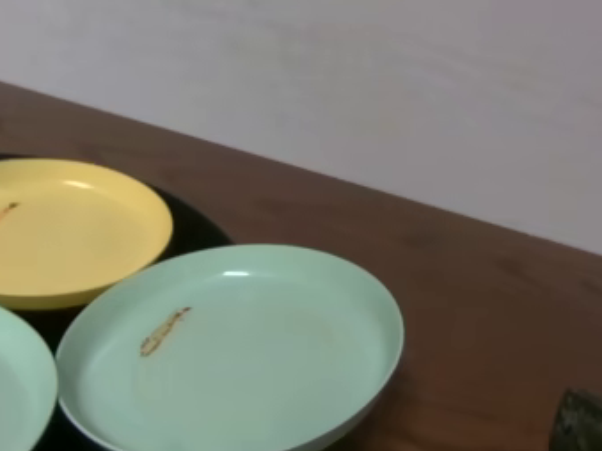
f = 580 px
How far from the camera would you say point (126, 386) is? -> roughly 0.298 metres
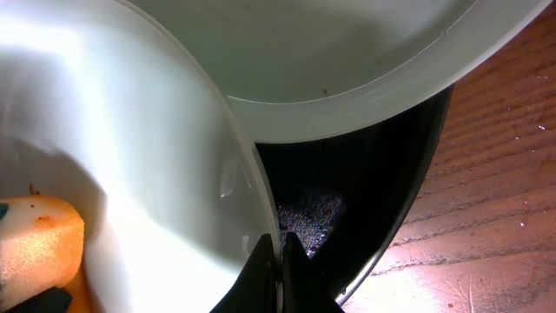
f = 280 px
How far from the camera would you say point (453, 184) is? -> roughly 0.116 metres
